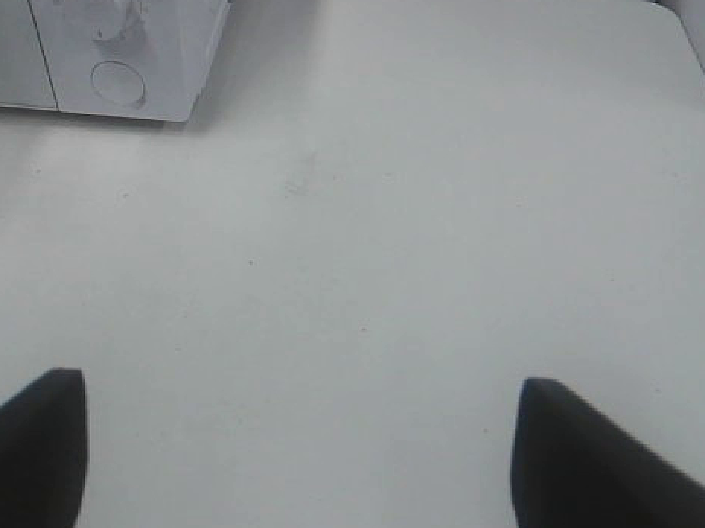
Query: the depth at the spot at <669, 501>, in centimetres? Answer in a sentence.
Result: The camera depth at the spot at <669, 501> is 9.0cm.
Query: Measure the spot at <207, 285> to the spot at <445, 399>, straight line. Give it in centimetres. Answer in a sentence.
Result: The spot at <207, 285> and the spot at <445, 399> are 15.0cm apart.
Query: I need to know which is nearer the camera, the spot at <207, 285> or the spot at <602, 117>. Answer in a sentence.
Result: The spot at <207, 285> and the spot at <602, 117> differ in depth, and the closer of them is the spot at <207, 285>.
Query: Between the spot at <565, 445> and the spot at <445, 399>, which is further from where the shot was taken? Answer in a sentence.
Result: Of the spot at <445, 399> and the spot at <565, 445>, the more remote from the camera is the spot at <445, 399>.
Query: At what distance from the camera does the spot at <358, 2> appear, in centimetres? Answer in a sentence.
Result: The photo places the spot at <358, 2> at a depth of 65.0cm.
Query: Distance of the spot at <299, 425> from the lens, in centimetres? Answer in a sentence.
Result: From the look of it, the spot at <299, 425> is 38.9cm from the camera.
